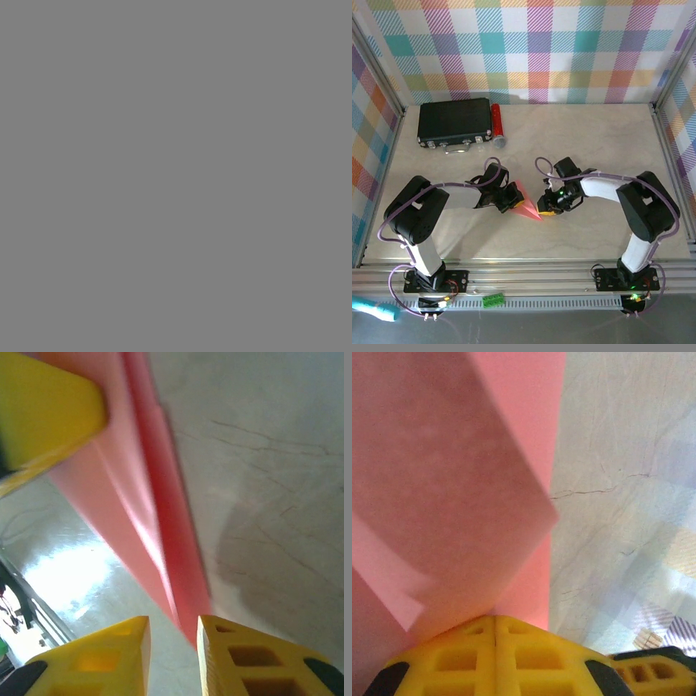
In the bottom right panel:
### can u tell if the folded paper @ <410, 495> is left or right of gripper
left

